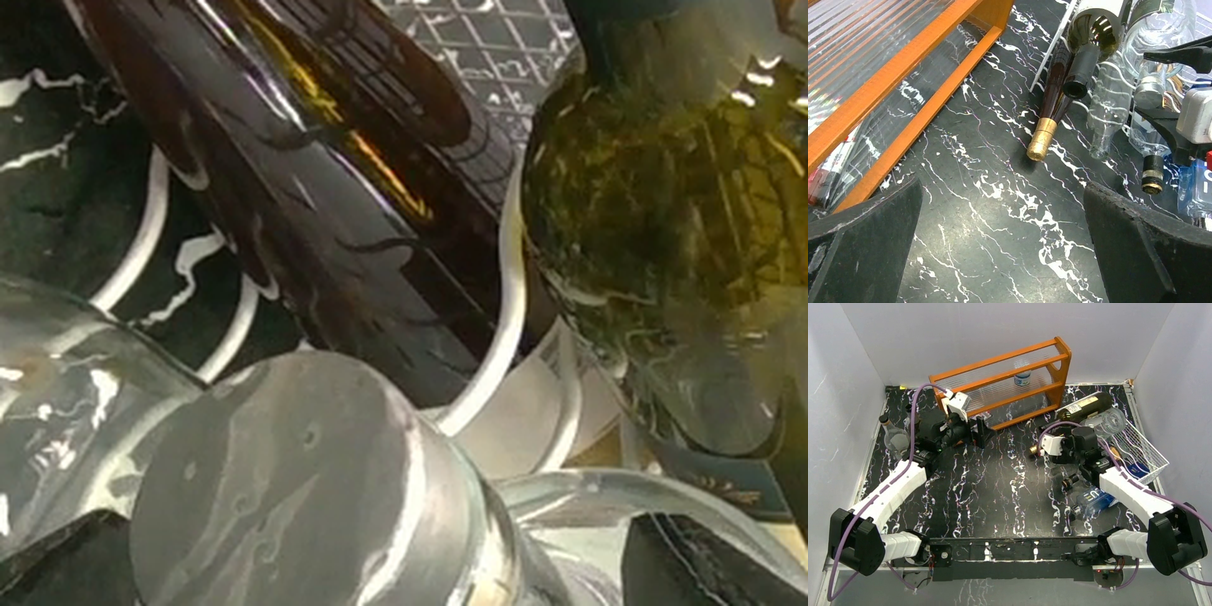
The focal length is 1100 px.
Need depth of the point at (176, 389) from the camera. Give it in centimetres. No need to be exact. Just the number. 22
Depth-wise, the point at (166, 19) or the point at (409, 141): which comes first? point at (166, 19)
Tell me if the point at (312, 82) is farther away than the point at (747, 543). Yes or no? Yes.
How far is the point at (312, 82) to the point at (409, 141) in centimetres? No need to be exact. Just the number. 3
